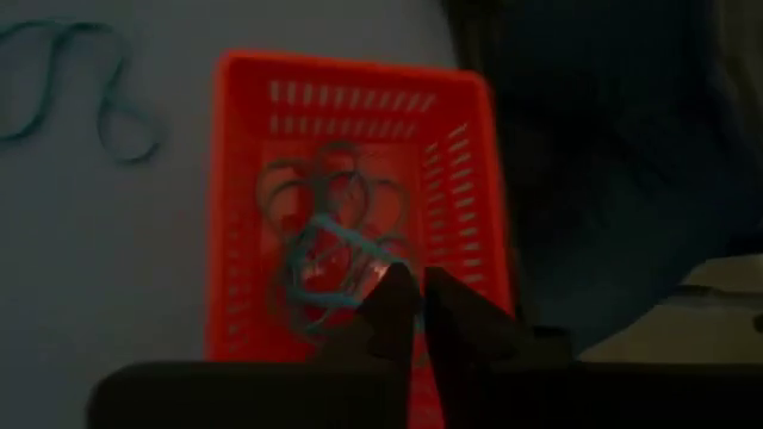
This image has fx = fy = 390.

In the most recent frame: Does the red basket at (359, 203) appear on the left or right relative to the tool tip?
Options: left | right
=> left
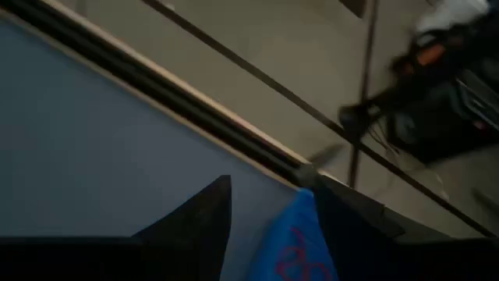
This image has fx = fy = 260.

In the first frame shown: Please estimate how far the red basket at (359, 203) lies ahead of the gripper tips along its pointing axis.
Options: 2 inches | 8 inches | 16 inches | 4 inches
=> 4 inches
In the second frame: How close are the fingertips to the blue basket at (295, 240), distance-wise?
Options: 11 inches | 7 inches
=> 7 inches
